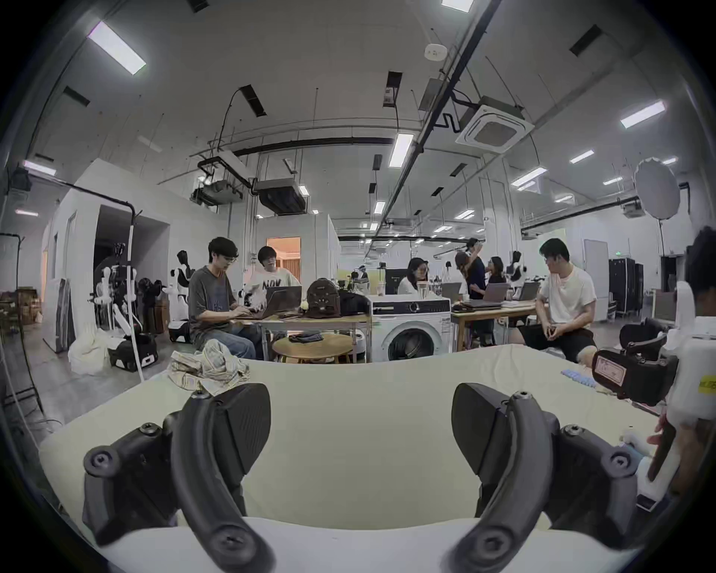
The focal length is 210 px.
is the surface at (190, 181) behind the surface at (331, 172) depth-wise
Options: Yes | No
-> No
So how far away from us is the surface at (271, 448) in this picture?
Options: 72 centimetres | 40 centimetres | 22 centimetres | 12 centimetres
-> 40 centimetres
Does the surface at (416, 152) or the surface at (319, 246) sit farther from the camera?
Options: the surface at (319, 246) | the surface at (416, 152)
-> the surface at (319, 246)
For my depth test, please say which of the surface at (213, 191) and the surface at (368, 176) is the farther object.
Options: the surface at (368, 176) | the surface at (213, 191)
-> the surface at (368, 176)
